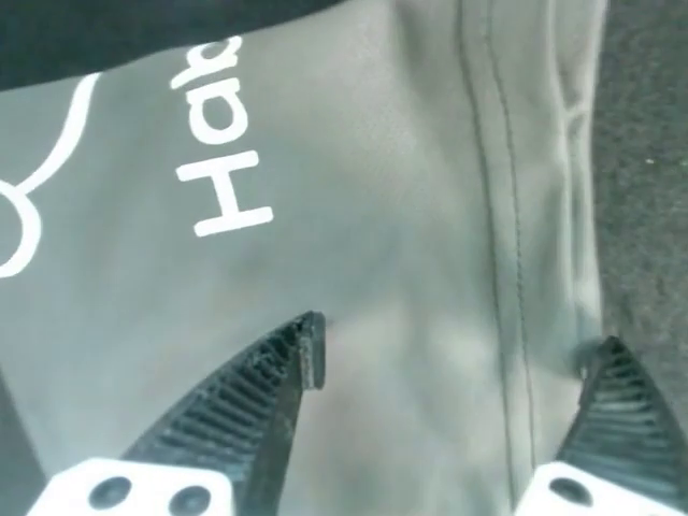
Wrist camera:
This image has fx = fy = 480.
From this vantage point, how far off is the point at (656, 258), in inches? 5.3 inches.
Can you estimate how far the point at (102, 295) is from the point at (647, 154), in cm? 15.3 centimeters.
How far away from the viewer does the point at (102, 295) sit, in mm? 138 millimeters.
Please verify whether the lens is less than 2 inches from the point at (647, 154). No.
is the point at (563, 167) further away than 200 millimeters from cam No.
